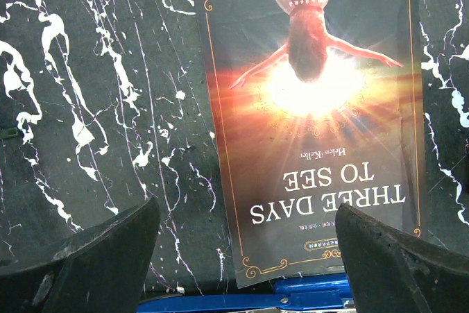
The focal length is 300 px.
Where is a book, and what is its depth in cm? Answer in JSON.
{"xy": [313, 60], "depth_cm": 19.8}
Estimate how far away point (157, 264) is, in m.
0.238
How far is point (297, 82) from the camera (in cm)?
20.0
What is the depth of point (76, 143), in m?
0.223
